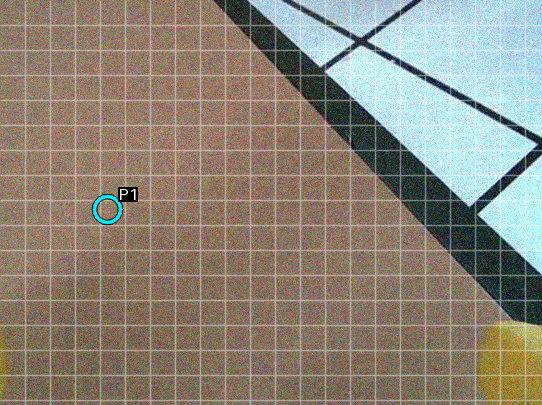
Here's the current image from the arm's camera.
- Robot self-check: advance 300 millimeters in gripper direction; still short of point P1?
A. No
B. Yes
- A.
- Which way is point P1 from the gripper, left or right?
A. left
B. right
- A.
